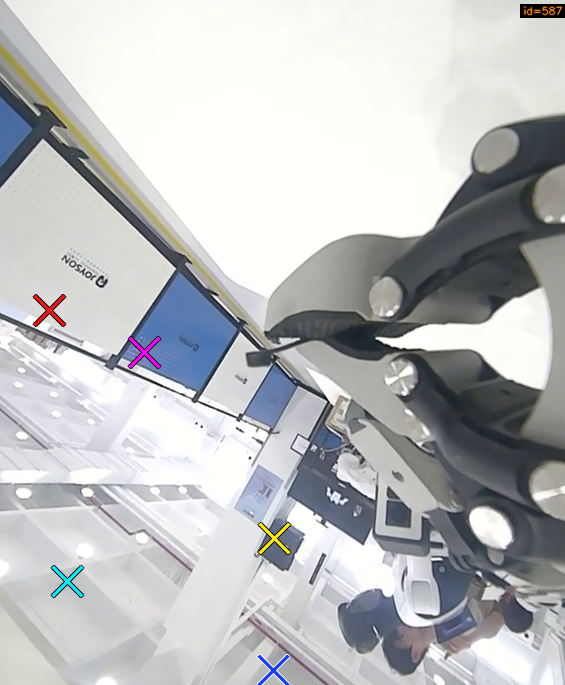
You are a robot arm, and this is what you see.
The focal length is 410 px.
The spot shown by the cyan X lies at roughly 5.51 m from the camera.
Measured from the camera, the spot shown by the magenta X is 3.31 m away.
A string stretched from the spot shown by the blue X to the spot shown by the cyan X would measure 3.26 m.
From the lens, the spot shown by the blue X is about 5.87 m away.
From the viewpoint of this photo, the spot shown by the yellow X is 5.25 m away.
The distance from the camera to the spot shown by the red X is 2.52 m.
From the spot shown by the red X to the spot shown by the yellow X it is 4.16 m.
